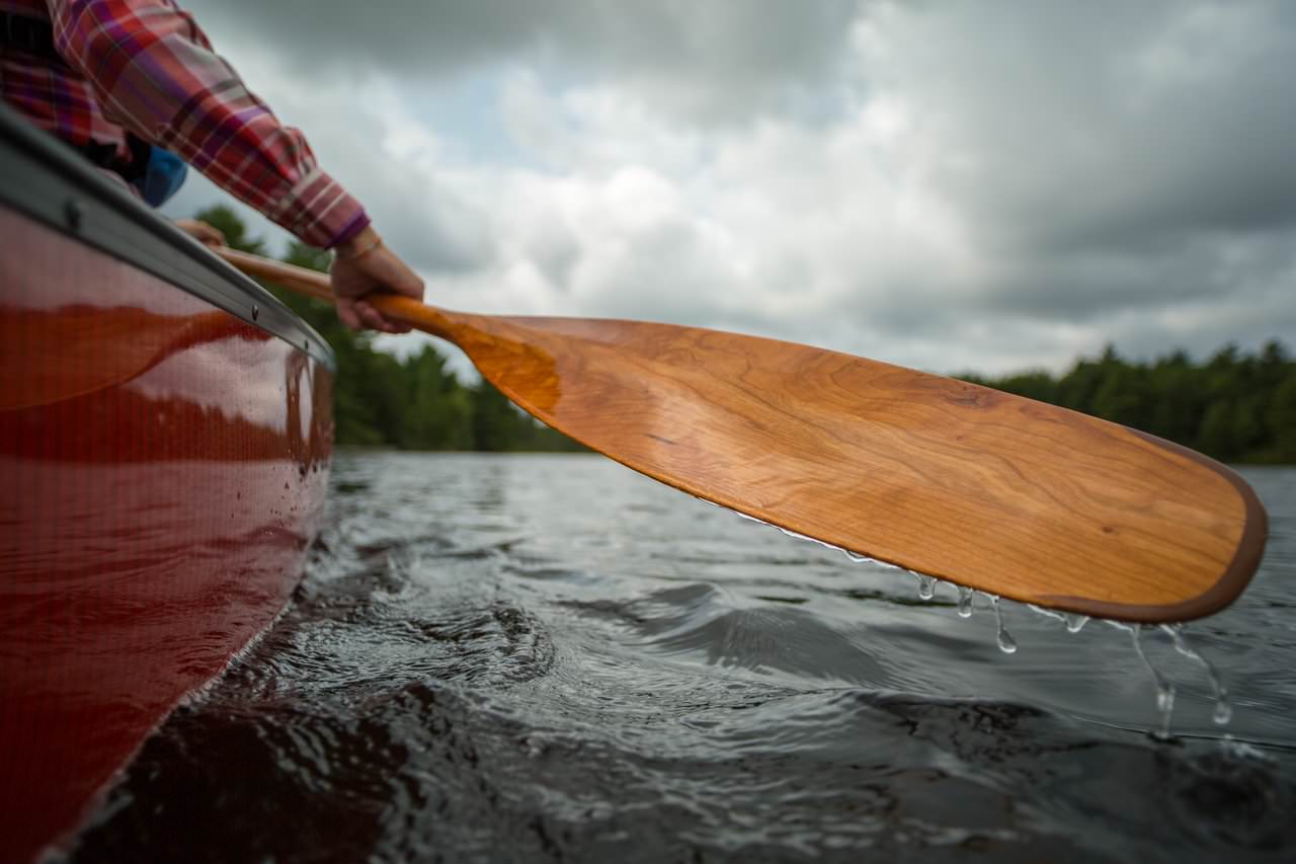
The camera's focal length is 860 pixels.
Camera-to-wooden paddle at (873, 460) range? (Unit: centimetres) Approx. 54.4 centimetres
